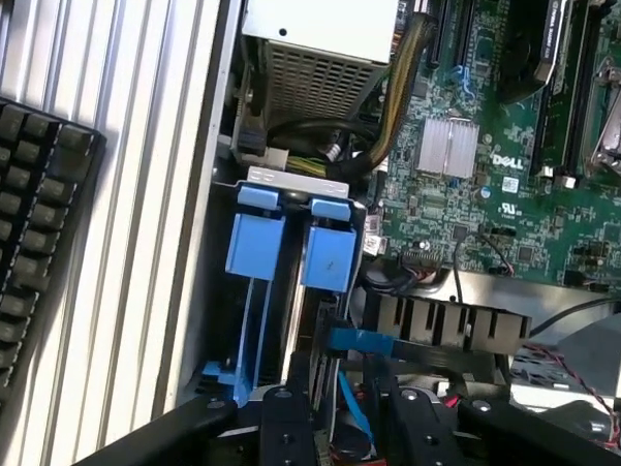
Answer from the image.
Q: the keyboard located at column 29, row 256 further than 40 cm from cam
A: no
Q: Depth estimate for point column 19, row 63, please. Use centimetres.
A: roughly 31 cm
Q: Hey, which is nearer the camera, point column 281, row 71 or point column 32, row 213?
A: point column 281, row 71
Q: distance from camera to point column 165, row 186 in centimetres?
A: roughly 33 cm
Q: So how far away from us is point column 186, row 115 in this picture in centimetres?
A: roughly 33 cm
Q: From this vantage point, how far off is point column 214, row 2 in centimetres?
A: roughly 33 cm
Q: Estimate the camera's range to point column 119, row 340. Use centimetres.
A: roughly 33 cm
Q: What's the 3D distance point column 165, row 186 to the keyboard located at column 29, row 256 in centimetres?
A: roughly 11 cm
